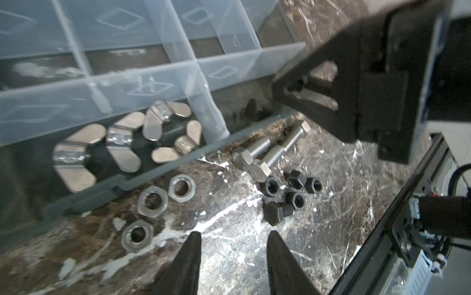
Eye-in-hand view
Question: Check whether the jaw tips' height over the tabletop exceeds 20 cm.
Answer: No.

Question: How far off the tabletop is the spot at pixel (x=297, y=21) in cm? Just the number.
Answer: 0.0

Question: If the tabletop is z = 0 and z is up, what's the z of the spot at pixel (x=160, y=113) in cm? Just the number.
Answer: 1.8

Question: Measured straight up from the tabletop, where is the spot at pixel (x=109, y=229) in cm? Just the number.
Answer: 0.0

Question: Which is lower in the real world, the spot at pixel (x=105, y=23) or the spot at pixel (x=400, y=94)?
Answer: spot at pixel (x=105, y=23)

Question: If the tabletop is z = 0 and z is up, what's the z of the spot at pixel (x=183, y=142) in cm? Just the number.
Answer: 2.1

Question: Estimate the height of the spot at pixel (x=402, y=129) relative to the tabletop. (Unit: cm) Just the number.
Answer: 13.6

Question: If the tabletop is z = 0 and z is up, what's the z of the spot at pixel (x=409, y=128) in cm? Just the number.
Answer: 13.9

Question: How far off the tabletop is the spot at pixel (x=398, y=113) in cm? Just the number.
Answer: 13.8

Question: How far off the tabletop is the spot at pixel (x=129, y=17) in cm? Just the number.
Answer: 3.8

